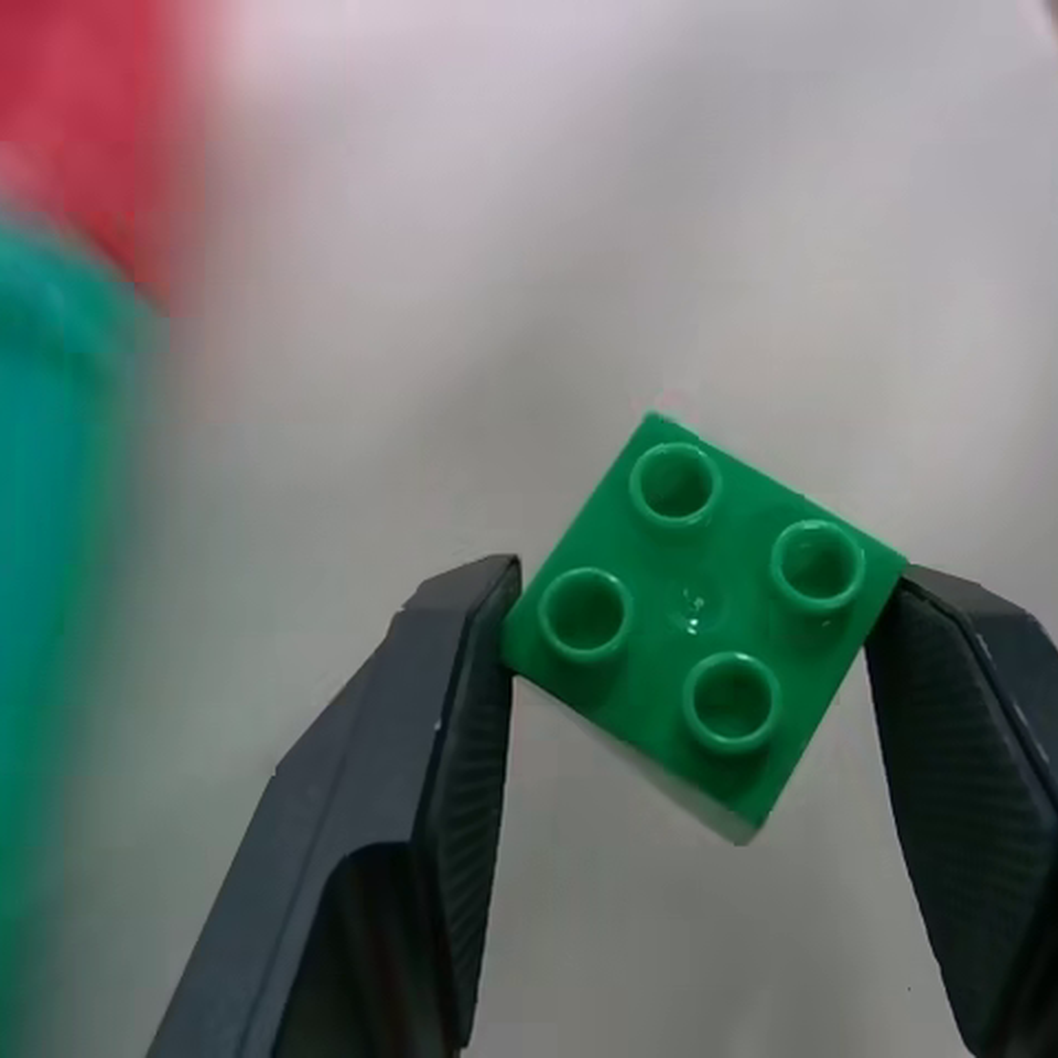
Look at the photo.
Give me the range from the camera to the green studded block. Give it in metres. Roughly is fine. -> roughly 0.09 m
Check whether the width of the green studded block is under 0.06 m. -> yep
